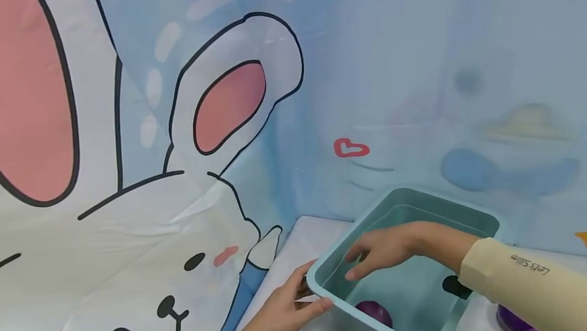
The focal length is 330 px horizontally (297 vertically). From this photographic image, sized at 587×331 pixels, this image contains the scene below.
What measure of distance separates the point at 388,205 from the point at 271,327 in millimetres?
349

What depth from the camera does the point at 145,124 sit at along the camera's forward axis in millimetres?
406

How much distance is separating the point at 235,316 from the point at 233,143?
0.376 metres

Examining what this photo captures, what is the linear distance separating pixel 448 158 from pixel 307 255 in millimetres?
420

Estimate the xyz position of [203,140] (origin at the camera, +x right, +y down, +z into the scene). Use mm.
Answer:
(-130, -40, 504)

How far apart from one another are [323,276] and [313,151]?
0.282m

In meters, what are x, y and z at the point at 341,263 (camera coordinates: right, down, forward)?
(0.086, 0.198, 0.582)

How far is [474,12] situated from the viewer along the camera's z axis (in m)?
0.432

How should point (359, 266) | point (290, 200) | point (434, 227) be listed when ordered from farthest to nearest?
1. point (290, 200)
2. point (359, 266)
3. point (434, 227)

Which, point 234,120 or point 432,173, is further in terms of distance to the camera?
point 432,173

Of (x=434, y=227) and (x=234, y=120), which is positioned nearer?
(x=434, y=227)

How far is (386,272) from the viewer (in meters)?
0.699

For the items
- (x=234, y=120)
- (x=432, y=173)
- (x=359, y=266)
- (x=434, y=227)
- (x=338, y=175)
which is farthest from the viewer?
(x=338, y=175)

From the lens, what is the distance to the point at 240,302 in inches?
25.75

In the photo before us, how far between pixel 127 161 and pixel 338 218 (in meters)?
0.626

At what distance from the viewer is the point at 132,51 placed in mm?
394

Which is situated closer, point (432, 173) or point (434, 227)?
point (434, 227)

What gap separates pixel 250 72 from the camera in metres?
0.553

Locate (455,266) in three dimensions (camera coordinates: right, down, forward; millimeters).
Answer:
(197, 136, 378)

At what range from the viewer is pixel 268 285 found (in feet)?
2.373

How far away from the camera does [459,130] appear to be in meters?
0.555

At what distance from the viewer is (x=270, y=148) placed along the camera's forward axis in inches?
26.45

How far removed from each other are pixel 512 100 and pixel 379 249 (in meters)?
0.316
